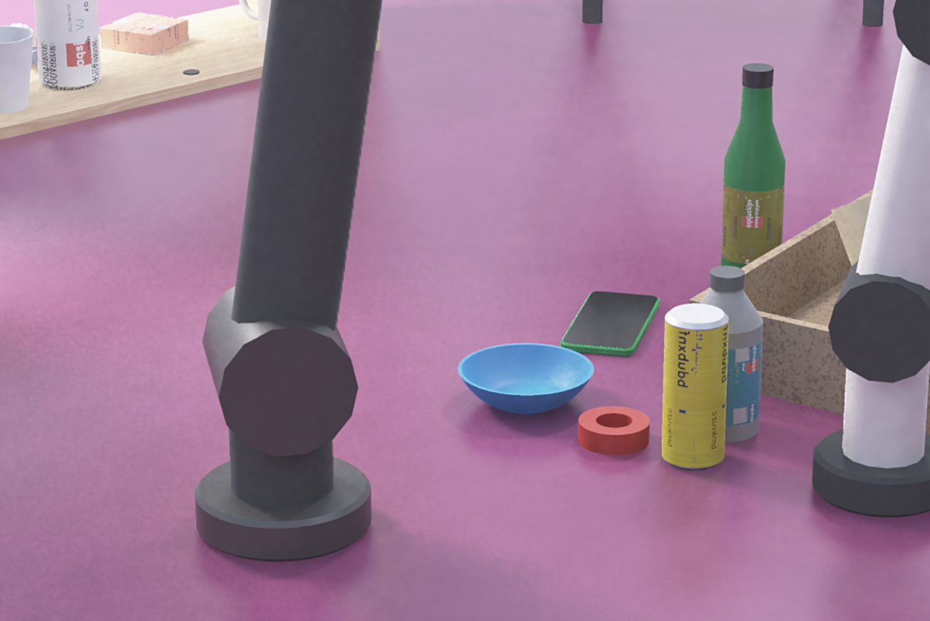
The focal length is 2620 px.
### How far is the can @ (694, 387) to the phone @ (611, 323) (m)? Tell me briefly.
Just about 0.33 meters.

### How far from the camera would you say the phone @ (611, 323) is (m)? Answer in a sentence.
The camera is 2.51 meters from the phone @ (611, 323).

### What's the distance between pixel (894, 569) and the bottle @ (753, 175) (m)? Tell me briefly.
Roughly 0.60 meters in a straight line.

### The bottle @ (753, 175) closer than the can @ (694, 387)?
no

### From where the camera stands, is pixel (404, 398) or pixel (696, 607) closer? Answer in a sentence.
Pixel (696, 607) sits closer.

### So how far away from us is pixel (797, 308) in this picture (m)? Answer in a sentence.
That's 2.55 meters.

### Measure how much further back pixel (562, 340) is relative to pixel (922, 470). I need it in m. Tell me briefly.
Estimated 0.34 meters.

